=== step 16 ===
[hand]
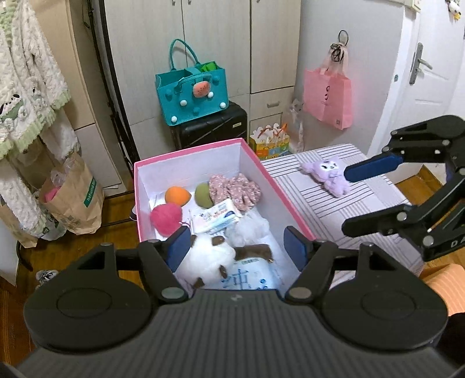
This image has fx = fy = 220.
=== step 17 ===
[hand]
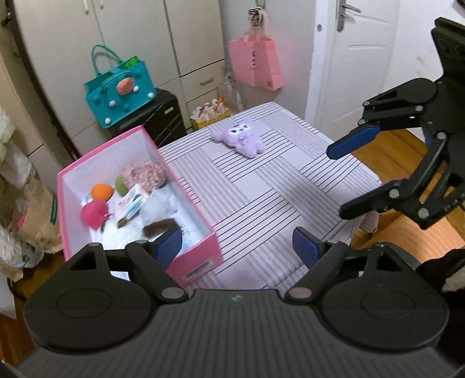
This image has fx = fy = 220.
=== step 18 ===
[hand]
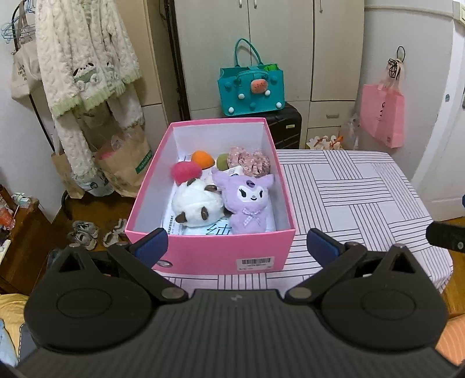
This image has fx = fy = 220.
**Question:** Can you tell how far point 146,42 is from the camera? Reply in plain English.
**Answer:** Looking through the camera, point 146,42 is about 93.0 cm away.

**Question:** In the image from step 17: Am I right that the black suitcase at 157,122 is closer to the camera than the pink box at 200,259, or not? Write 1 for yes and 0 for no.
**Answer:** 0

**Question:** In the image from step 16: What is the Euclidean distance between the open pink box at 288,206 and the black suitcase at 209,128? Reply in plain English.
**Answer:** The vector from the open pink box at 288,206 to the black suitcase at 209,128 has a length of 72.0 cm.

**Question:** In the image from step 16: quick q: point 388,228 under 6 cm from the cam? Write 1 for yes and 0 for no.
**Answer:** 0

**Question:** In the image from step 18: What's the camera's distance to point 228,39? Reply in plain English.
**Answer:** Looking through the camera, point 228,39 is about 90.6 cm away.

